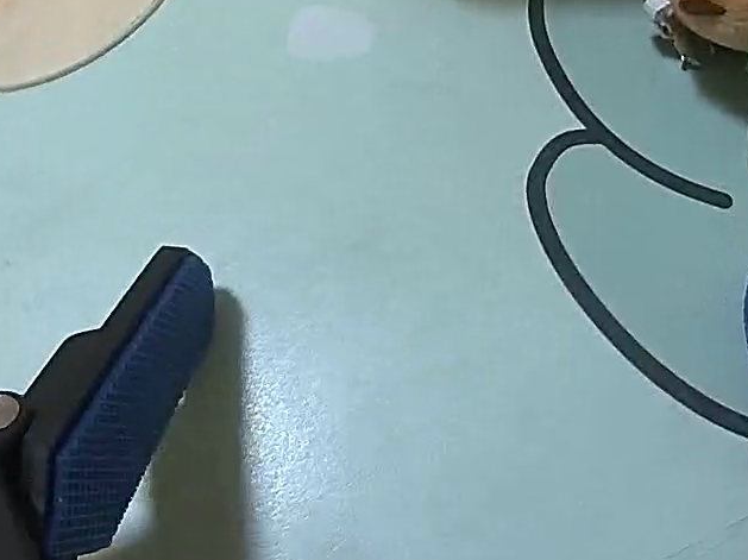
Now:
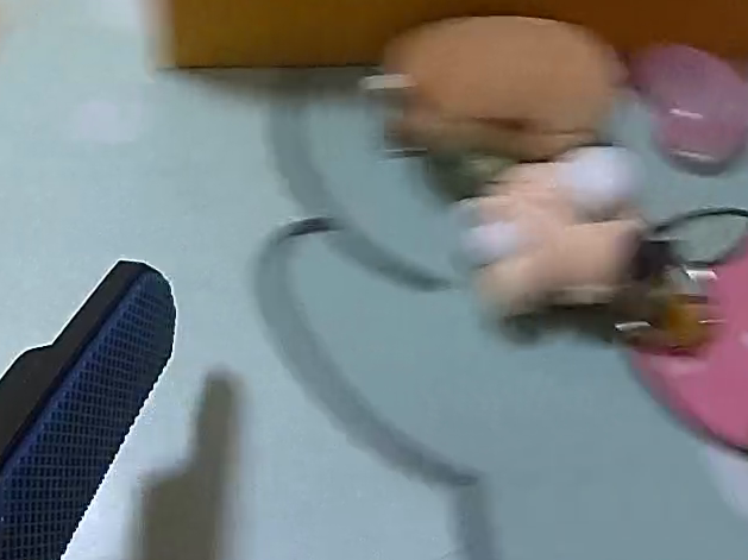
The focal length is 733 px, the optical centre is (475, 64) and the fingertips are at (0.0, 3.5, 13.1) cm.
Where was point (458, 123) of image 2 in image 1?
out of view
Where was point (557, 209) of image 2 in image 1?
out of view
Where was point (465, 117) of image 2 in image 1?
out of view
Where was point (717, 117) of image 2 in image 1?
out of view
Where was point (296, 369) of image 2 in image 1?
[571, 300]
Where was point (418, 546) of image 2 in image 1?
[714, 506]
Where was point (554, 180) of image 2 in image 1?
out of view
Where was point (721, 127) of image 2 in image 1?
out of view
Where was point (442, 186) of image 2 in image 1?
[725, 87]
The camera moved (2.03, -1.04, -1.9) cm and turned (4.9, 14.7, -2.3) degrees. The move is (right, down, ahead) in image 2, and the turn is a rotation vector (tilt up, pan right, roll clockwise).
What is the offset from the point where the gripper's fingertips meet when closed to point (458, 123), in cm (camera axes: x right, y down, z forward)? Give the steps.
Same point in image 1: out of view, so can't triangulate
Estimated depth ≈ 15.6 cm
Right of the camera = (x - centre x) * depth / focal length = (458 - 475) * 15.6 / 733 = -0.4 cm
Down from the camera = (y - centre y) * depth / focal length = (123 - 64) * 15.6 / 733 = 1.3 cm
Offset = (right, down, depth) - fingertips = (-0.4, 1.3, 15.6) - (0.0, 3.5, 13.1) = (-0.4, -2.2, 2.5) cm
Between the fingers? no
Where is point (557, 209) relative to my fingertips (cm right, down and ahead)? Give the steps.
Same point in image 1: out of view, so can't triangulate
Estimated depth ≈ 14.6 cm
Right of the camera = (x - centre x) * depth / focal length = (557 - 475) * 14.6 / 733 = 1.6 cm
Down from the camera = (y - centre y) * depth / focal length = (209 - 64) * 14.6 / 733 = 2.9 cm
Offset = (right, down, depth) - fingertips = (1.6, 2.9, 14.6) - (0.0, 3.5, 13.1) = (1.6, -0.6, 1.5) cm
Between the fingers? no
